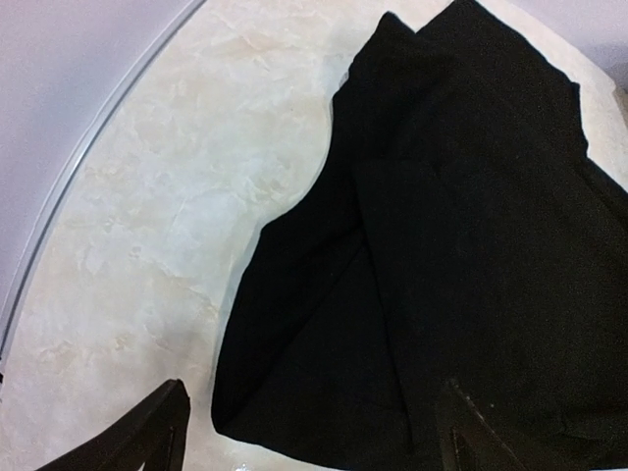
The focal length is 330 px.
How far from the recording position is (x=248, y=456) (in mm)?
170

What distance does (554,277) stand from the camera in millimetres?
228

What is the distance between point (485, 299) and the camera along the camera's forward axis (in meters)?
0.213

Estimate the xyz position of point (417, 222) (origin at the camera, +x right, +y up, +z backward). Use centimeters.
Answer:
(7.2, 0.6, -21.8)

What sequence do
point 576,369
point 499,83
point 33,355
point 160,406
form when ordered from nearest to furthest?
point 160,406, point 33,355, point 576,369, point 499,83

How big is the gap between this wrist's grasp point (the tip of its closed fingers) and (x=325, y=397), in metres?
0.104

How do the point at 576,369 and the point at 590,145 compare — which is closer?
the point at 576,369

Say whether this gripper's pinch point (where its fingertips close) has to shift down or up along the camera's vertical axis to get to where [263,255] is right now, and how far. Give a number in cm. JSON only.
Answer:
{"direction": "up", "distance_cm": 3.8}

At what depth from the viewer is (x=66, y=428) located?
6.07 inches

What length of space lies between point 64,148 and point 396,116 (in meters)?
0.251

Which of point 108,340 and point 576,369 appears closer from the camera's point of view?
point 108,340

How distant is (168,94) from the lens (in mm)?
224

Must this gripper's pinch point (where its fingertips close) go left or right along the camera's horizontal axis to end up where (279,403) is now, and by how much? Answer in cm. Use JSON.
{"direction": "left", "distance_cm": 2.0}

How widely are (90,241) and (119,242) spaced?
0.022 meters

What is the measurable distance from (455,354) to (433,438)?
6.0 cm

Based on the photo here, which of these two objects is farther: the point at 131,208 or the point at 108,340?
the point at 131,208

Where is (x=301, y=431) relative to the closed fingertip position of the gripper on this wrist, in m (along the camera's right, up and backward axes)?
(-0.006, -0.069, -0.085)

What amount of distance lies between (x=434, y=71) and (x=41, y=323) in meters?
0.345

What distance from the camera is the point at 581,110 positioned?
0.984 feet

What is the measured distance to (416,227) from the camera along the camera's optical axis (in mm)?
217

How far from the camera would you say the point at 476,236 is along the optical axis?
0.734 ft

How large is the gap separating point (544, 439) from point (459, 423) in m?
0.224

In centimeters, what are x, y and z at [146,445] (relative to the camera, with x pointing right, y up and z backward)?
(-4.1, -5.4, -6.4)

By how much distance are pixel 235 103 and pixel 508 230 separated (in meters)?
0.229

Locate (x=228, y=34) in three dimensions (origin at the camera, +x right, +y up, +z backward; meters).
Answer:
(-0.071, 0.167, -0.246)

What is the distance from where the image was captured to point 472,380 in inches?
7.77

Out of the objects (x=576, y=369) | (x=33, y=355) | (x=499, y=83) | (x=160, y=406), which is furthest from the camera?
(x=499, y=83)
